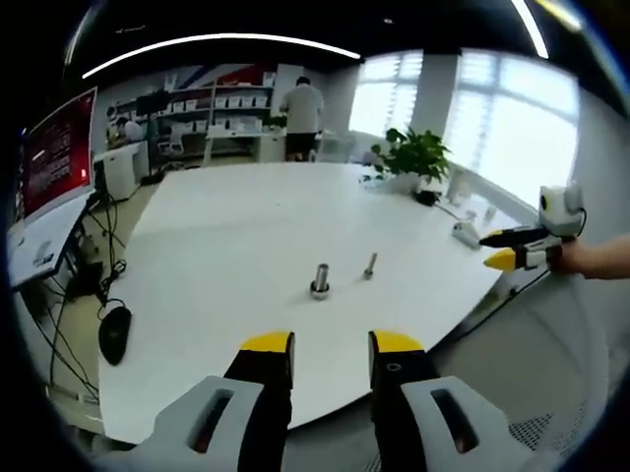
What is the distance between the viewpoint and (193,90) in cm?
312.2

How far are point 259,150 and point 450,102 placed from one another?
2.702 m

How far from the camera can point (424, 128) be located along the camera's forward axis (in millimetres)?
2334

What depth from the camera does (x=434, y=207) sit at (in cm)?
94.2

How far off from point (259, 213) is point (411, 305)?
1.562ft

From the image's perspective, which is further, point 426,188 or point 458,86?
point 458,86

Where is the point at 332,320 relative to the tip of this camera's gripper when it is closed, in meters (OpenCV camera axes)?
(0.010, 0.082, 0.206)

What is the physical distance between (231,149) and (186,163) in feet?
3.779

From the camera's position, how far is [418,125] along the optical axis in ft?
7.864

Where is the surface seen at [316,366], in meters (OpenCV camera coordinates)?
(-0.016, 0.177, 0.255)

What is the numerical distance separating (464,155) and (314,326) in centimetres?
270.0

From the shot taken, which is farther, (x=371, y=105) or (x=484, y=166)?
(x=371, y=105)

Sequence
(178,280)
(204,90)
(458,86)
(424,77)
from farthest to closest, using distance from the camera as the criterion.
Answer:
(204,90) > (424,77) > (458,86) > (178,280)

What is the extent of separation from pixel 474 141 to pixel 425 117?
770 mm

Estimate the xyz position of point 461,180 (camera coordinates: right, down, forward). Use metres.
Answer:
(0.793, -0.356, 1.026)

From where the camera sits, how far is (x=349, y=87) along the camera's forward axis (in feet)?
11.905

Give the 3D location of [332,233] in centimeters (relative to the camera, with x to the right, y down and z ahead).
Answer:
(1.2, -1.8, 56.5)

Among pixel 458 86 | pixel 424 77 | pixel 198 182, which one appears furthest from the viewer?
pixel 424 77

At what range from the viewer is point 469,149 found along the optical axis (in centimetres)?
195.9

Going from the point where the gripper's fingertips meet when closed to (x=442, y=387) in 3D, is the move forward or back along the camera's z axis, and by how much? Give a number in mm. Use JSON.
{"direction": "back", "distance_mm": 73}

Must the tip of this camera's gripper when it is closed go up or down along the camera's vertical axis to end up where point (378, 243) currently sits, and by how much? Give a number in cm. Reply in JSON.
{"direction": "up", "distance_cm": 4.2}

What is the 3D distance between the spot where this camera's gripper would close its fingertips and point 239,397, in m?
0.078

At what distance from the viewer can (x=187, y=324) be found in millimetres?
260

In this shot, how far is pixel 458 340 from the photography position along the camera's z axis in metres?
0.313

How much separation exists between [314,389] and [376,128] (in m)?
3.879

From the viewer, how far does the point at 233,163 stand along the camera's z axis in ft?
11.274
